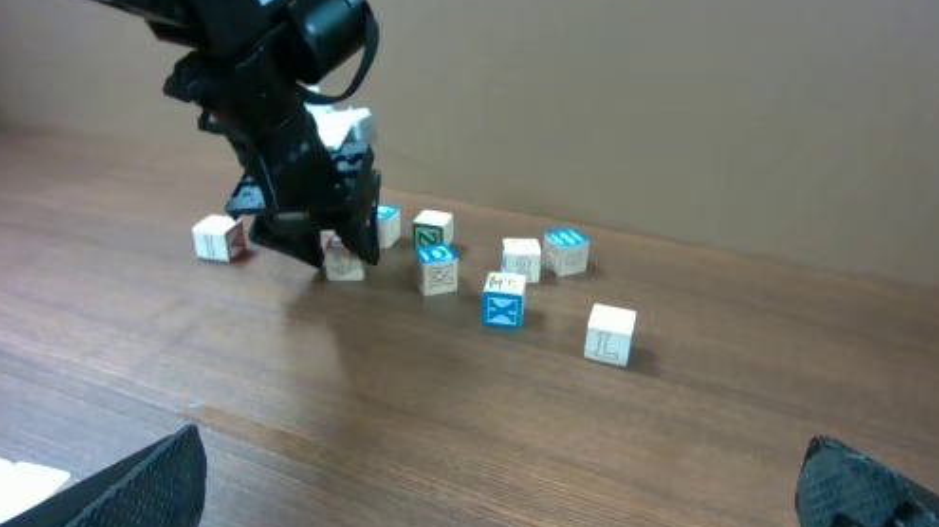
[request] Advance the TCP 19 cm along its approach direction: would it remain short of the whitish double block near (439, 258)?
[reply] Yes
[request] Advance the TCP 10 cm along its approach direction: would it remain short of the picture cube near (611, 321)?
[reply] Yes
[request] Advance the TCP 90 cm along its approach direction: would it remain short of the pale cube near (522, 249)?
[reply] No
